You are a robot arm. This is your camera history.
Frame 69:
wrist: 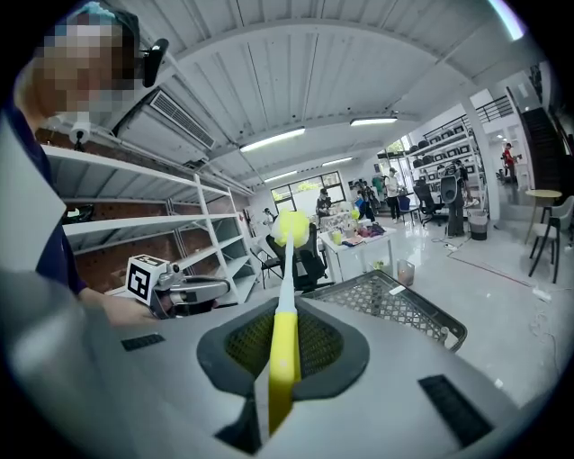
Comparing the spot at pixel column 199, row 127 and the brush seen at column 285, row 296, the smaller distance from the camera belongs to the brush seen at column 285, row 296.
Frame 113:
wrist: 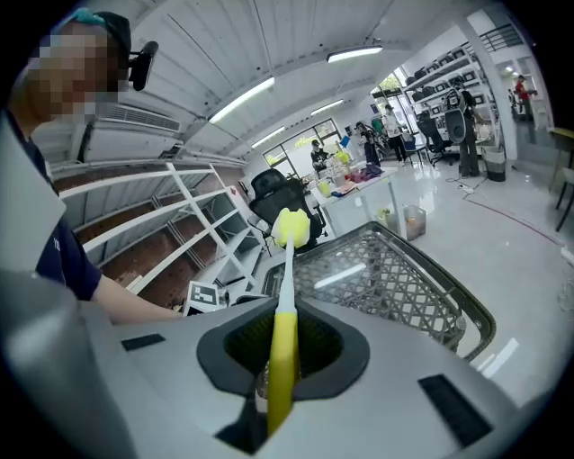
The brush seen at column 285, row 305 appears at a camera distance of 0.09 meters.
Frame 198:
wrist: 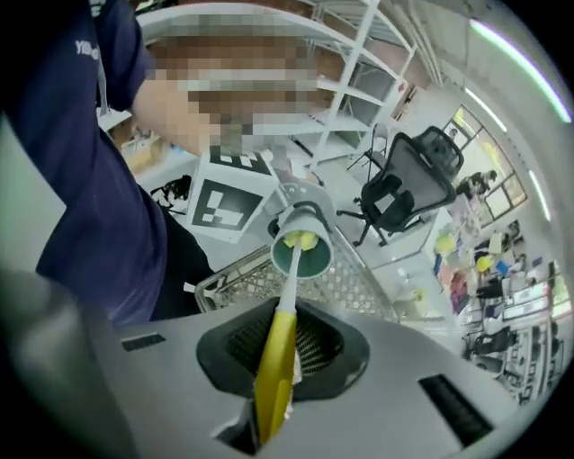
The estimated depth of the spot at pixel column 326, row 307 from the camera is 0.08 meters.
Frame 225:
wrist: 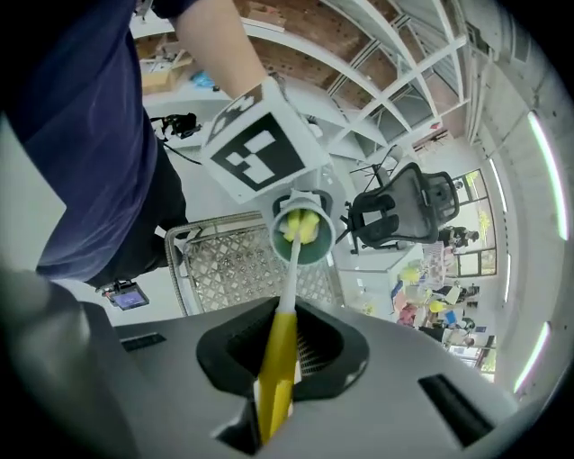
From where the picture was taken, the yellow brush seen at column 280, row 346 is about 0.06 meters away.
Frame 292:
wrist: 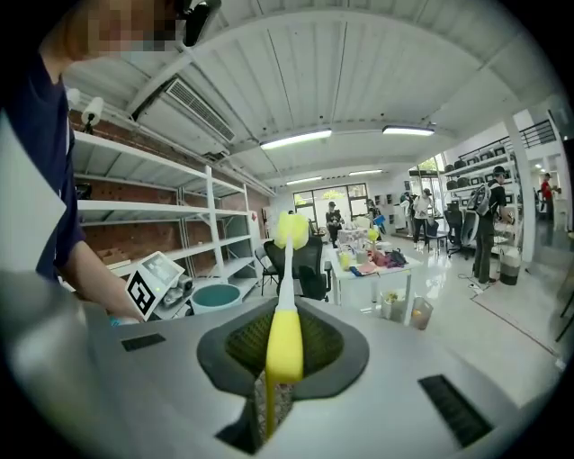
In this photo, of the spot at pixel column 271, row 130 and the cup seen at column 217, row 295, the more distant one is the spot at pixel column 271, row 130.
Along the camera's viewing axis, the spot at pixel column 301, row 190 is 4.73 meters out.
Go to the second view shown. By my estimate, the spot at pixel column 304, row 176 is 4.73 meters from the camera.
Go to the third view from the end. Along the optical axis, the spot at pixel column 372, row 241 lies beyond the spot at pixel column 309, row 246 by 1.20 meters.
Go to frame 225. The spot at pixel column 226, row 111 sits 0.08 meters from the camera.
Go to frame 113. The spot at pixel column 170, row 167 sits 1.25 meters from the camera.
